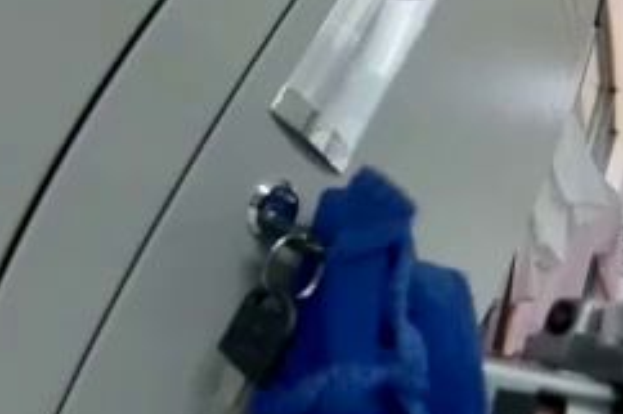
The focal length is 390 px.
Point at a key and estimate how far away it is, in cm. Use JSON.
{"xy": [256, 338], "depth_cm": 10.7}
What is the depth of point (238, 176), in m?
0.120
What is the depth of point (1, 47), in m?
0.071
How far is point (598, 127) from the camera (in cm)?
366.5
